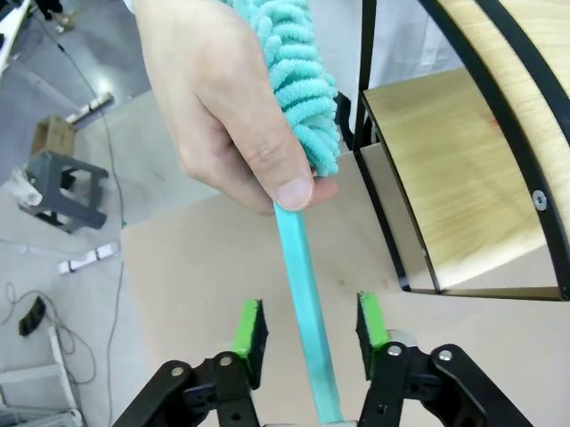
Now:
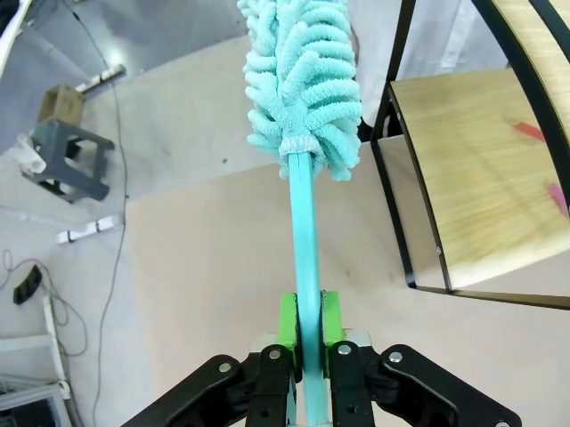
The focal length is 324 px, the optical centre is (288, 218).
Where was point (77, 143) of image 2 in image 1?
[72, 173]
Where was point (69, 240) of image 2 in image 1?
[70, 270]
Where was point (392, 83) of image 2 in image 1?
[365, 92]
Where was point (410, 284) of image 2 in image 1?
[404, 287]
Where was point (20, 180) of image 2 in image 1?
[18, 213]
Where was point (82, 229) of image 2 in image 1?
[82, 258]
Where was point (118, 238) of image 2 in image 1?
[119, 265]
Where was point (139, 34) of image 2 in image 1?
[124, 61]
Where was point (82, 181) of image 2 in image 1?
[79, 210]
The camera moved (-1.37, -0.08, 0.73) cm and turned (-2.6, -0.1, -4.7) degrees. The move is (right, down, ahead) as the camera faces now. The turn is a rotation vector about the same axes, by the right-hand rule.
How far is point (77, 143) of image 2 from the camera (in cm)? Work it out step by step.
Same point in image 1: (72, 173)
Lens distortion: too large to triangulate
Estimated depth ≈ 156.4 cm
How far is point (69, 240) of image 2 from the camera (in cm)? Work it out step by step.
Same point in image 1: (70, 270)
Lens distortion: too large to triangulate
Estimated depth ≈ 150.3 cm
